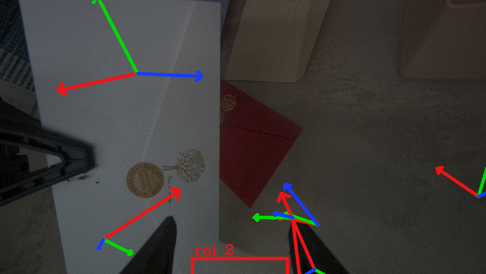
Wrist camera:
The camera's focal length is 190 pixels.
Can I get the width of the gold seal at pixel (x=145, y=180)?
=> 2.7 cm
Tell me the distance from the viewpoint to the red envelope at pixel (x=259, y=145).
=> 25.2 cm
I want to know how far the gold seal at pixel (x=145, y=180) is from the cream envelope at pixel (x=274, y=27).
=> 27.7 cm
